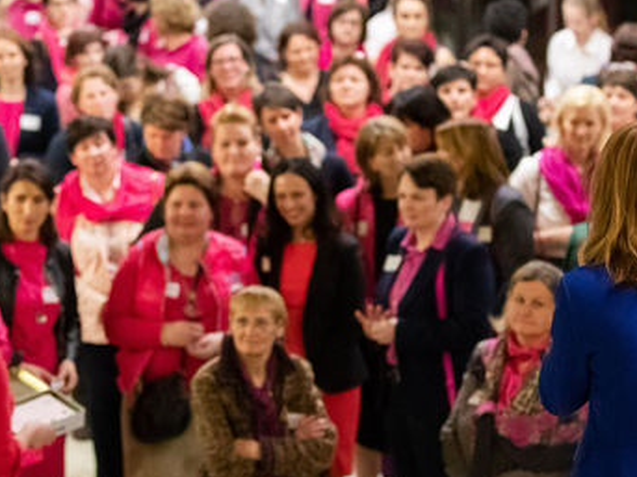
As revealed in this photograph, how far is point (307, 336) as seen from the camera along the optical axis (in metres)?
12.2

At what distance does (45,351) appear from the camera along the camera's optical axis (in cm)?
1226

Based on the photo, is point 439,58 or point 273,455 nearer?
point 273,455

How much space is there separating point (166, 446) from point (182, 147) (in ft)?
9.40

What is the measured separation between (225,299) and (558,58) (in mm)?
6810

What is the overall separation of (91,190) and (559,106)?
1713 millimetres

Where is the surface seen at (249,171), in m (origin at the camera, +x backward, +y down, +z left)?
(-13.38, -0.24, 0.24)

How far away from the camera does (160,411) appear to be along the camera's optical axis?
11.9m

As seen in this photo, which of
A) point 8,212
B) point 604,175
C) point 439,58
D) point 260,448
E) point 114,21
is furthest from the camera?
point 114,21

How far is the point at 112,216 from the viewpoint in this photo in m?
13.4

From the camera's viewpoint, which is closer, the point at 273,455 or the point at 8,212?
the point at 273,455

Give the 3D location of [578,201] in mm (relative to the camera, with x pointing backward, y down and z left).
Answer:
(-13474, -132, -920)

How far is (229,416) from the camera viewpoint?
34.3 ft

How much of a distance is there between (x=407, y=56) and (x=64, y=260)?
13.3ft

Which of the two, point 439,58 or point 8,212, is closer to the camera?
point 8,212

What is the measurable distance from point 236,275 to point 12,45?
4.45m

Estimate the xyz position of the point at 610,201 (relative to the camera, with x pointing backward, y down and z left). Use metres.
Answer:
(-7.23, -0.07, -0.55)

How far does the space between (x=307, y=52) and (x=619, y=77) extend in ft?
7.58

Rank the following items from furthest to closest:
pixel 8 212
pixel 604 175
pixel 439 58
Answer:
pixel 439 58
pixel 8 212
pixel 604 175

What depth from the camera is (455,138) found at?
12717mm

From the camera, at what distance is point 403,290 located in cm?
1188

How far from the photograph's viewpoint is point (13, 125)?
16.5 m

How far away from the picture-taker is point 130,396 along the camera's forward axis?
12025 millimetres
